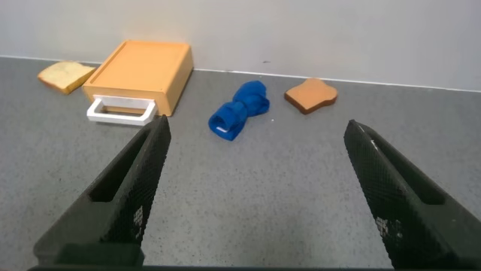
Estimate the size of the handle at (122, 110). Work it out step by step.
Actual span ≈ 10.7 cm
Edge pixels: (88, 107), (155, 113)
Span in pixels = sqrt((155 - 88)^2 + (113 - 107)^2) = 67 px
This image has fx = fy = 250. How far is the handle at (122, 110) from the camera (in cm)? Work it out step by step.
Distance = focal length * actual span / span in pixels = 250 * 10.7 / 67 = 39.9 cm
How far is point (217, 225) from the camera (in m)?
0.263
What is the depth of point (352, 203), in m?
0.281
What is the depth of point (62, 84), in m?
0.433
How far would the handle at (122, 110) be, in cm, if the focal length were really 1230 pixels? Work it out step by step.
Distance = focal length * actual span / span in pixels = 1230 * 10.7 / 67 = 196.4 cm
